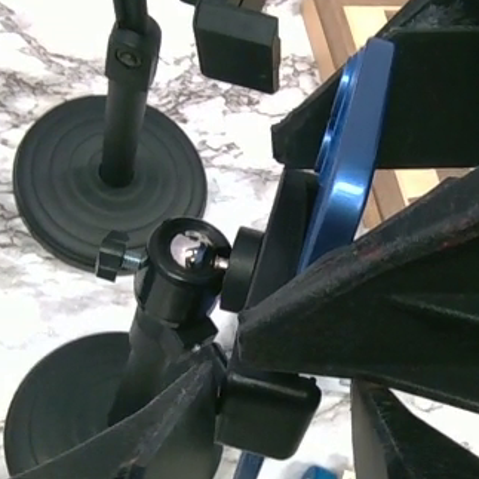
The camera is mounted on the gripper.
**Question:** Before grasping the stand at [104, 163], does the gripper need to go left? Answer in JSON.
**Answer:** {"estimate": true}

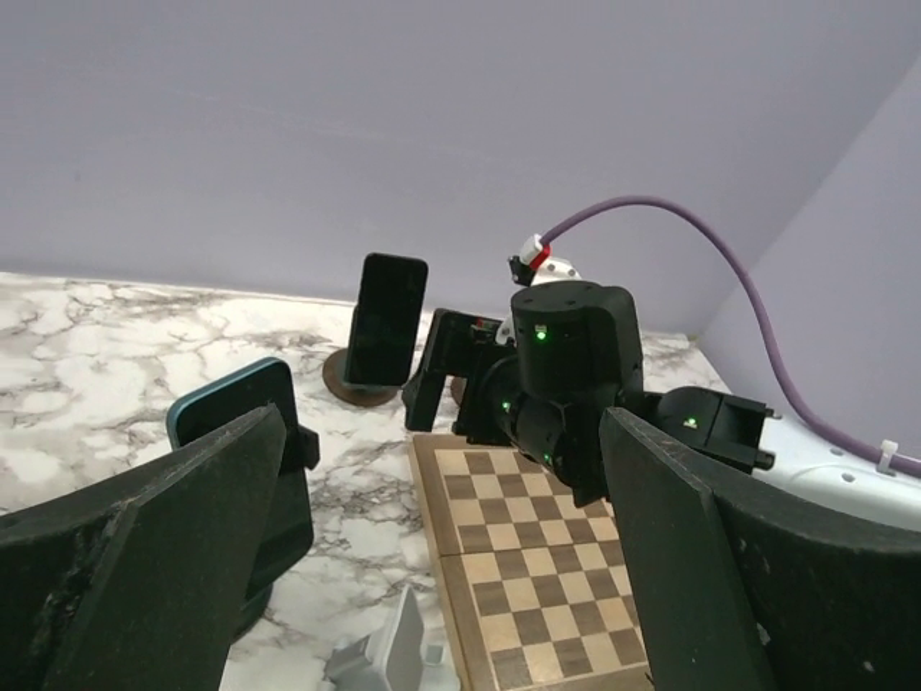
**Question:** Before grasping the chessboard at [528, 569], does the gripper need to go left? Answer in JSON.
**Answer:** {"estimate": false}

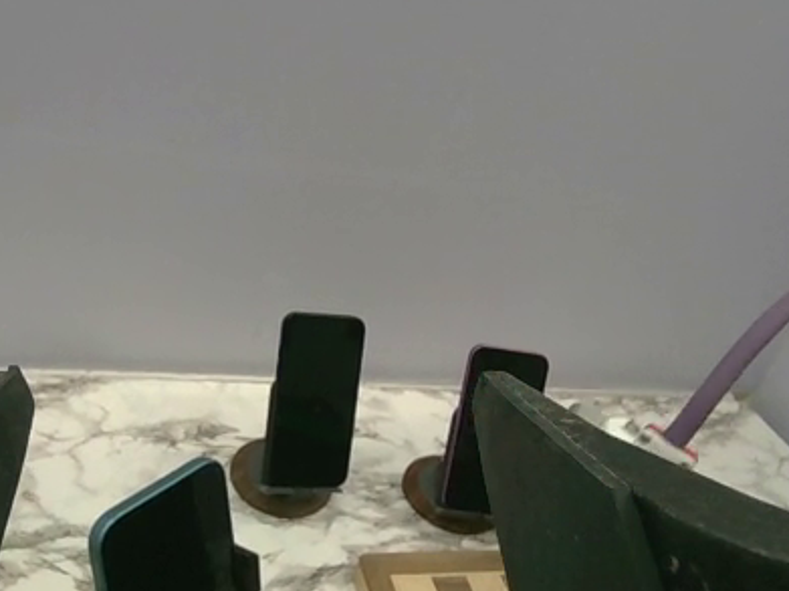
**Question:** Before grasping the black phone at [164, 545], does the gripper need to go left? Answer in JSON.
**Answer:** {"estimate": true}

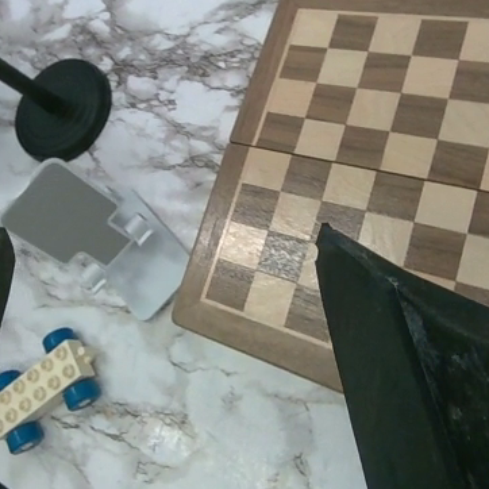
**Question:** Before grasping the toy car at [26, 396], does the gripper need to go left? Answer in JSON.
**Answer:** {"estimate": true}

